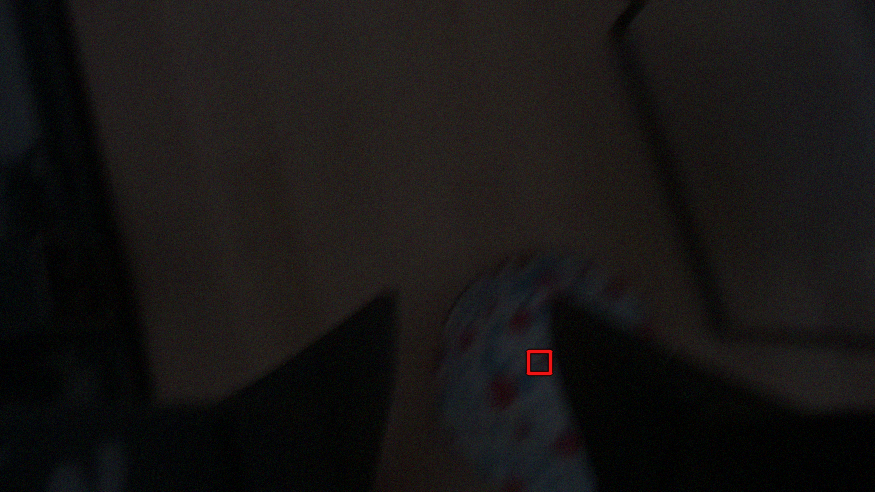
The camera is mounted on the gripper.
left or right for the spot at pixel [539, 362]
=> Right
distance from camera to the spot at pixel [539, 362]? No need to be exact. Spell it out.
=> Ten inches
